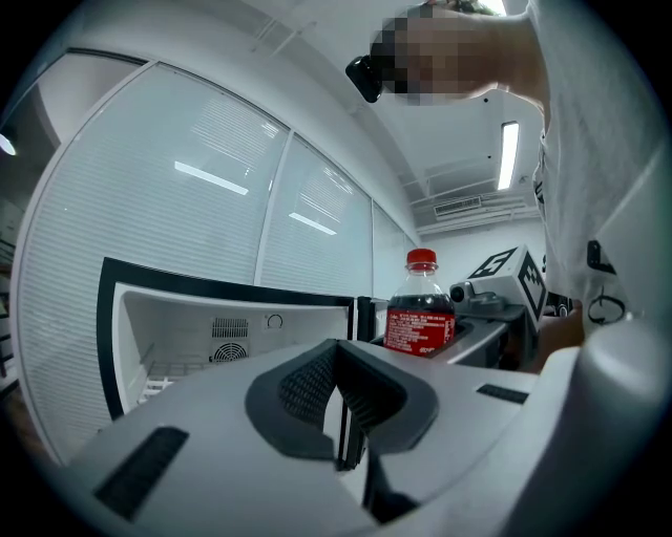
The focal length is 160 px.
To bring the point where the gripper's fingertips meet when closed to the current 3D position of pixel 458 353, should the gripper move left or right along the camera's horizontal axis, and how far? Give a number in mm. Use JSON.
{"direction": "right", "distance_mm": 70}

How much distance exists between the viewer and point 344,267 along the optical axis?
46.98 inches

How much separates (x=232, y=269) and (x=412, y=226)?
290.9cm

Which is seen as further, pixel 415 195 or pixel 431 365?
pixel 415 195

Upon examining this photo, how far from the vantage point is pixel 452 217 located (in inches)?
98.19

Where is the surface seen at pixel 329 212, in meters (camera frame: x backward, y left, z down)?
(-1.120, 0.050, -0.402)

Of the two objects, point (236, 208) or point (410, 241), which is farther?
point (410, 241)

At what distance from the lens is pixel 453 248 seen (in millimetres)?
2725

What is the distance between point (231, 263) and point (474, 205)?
11.291 ft

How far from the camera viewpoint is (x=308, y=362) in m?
0.08

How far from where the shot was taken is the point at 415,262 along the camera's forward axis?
134 millimetres

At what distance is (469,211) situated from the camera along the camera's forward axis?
2263 mm

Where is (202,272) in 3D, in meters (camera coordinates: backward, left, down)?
(-0.530, 0.542, 0.020)

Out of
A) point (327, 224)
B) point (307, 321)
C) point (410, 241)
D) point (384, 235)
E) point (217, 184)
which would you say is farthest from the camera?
point (410, 241)

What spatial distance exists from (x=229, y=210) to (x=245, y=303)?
2.129 ft

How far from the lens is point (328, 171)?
115.7cm

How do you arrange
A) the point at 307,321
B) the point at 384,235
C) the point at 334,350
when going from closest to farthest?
the point at 334,350
the point at 307,321
the point at 384,235

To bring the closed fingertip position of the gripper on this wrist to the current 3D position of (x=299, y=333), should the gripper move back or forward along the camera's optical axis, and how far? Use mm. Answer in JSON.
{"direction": "forward", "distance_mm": 303}

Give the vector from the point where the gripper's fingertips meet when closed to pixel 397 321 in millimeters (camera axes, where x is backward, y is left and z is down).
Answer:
(-9, -41, -10)

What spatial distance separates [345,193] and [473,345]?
140.5cm

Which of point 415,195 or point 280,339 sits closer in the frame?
point 280,339

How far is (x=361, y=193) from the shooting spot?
4.927 ft

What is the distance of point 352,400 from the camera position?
0.09 m

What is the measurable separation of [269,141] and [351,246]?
0.95 metres

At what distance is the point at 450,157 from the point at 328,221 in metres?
2.36

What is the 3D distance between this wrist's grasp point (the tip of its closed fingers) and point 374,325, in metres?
0.24

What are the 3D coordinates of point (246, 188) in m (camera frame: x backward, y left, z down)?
(-0.686, 0.451, -0.398)
